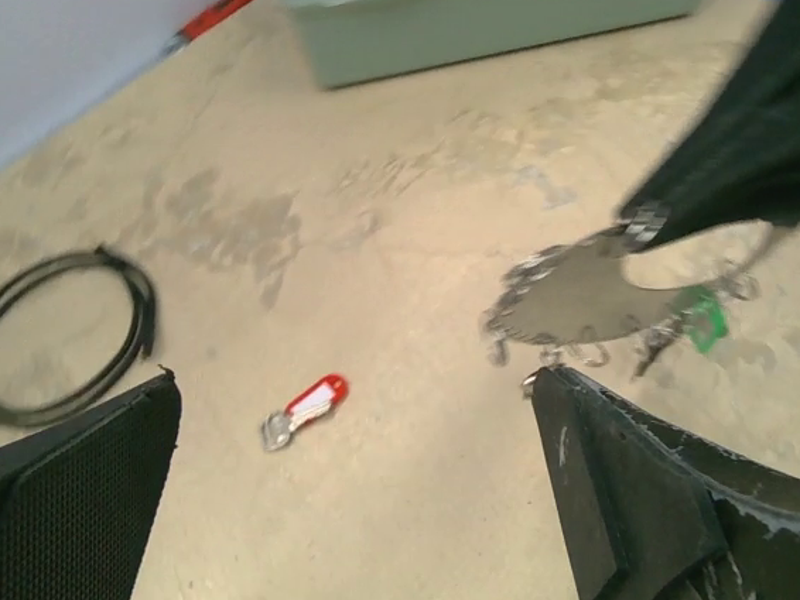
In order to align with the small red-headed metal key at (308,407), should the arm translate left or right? left
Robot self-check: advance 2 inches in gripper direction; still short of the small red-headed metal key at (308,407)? yes
